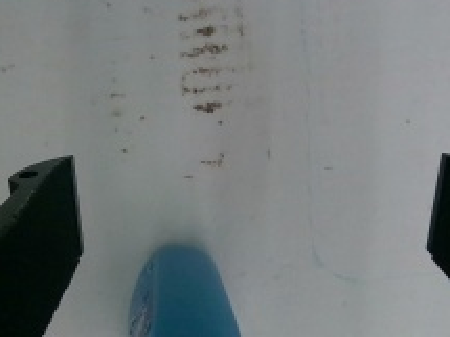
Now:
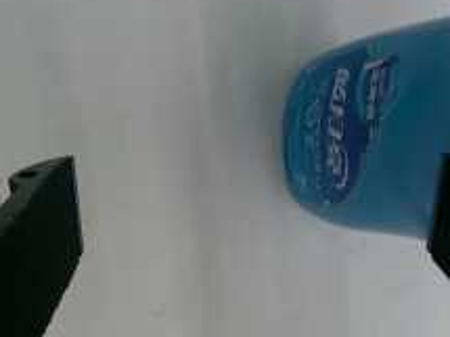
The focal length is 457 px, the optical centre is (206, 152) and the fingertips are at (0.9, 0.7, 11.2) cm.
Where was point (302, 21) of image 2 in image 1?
[165, 201]
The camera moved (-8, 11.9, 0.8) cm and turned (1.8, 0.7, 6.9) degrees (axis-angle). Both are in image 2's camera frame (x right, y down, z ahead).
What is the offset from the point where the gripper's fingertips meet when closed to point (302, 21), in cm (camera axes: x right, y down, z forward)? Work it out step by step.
Match in image 1: (165, 201)
Lens distortion: small
Without the rotation = (165, 201) rotated by (-1.8, -0.7, -6.9) degrees = (166, 221)
Parallax in y = 221 − 21 = 200 px
Pixels from centre = 221 − 152 = 69 px
Depth = (focal length × move down − pixels from centre × move ahead) / parallax = (457 × 11.9 − 69 × 0.8) / 200 = (5438.3 − 55.2) / 200 = 5383.1 / 200 = 26.9 cm
Right of the camera = (x − centre x) × depth / focal length = (302 − 206) × 26.9 / 457 = 5.7 cm
Down from the camera = (y − centre y) × depth / focal length = (21 − 152) × 26.9 / 457 = -7.7 cm
From the fingertips = (right, down, depth) − fingertips = (5.7, -7.7, 26.9) − (0.9, 0.7, 11.2) = (4.8, -8.4, 15.7) cm
If I closed now, would that point be between the fingertips? no
